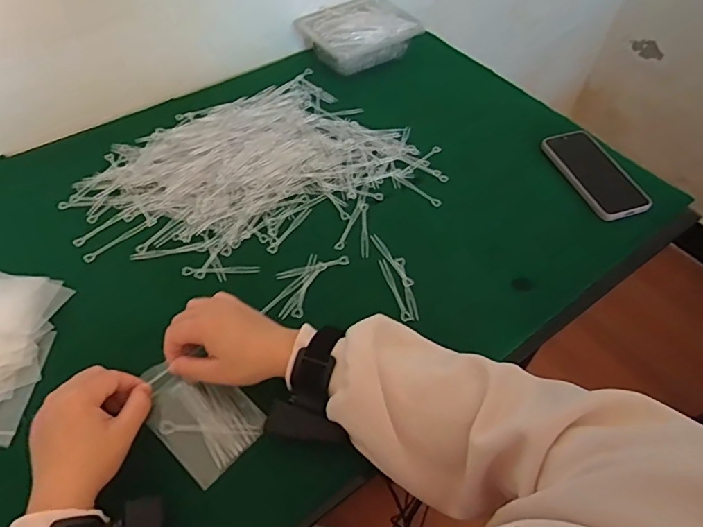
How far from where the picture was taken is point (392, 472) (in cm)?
43.7

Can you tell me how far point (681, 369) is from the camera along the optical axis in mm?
1344

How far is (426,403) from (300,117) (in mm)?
456

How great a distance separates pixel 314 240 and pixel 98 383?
0.280 meters

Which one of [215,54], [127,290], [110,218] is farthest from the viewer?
[215,54]

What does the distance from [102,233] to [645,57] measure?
150.7 centimetres

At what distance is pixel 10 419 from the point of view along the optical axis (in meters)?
0.467

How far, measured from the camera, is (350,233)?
2.044ft

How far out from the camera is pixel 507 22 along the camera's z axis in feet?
3.677

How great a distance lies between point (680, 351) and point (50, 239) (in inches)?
57.90

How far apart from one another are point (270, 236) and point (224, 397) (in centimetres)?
21.0

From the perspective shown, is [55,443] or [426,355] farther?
[426,355]

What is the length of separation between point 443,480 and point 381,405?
83 millimetres

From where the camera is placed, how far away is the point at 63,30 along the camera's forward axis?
671 mm

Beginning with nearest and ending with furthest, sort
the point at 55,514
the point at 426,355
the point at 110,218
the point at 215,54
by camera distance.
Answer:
the point at 55,514 → the point at 426,355 → the point at 110,218 → the point at 215,54

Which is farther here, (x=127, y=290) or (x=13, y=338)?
(x=127, y=290)

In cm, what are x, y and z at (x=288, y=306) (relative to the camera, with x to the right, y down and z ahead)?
(-6.9, 4.7, 55.9)

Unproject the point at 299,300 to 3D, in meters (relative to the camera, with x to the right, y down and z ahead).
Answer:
(-0.057, 0.041, 0.562)

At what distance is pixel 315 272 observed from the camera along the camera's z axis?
1.923ft

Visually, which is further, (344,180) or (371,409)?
(344,180)

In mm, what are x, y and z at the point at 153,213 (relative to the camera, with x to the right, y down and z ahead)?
(-243, -61, 627)

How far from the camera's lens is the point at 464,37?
1.195 metres

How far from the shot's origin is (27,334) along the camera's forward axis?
20.03 inches
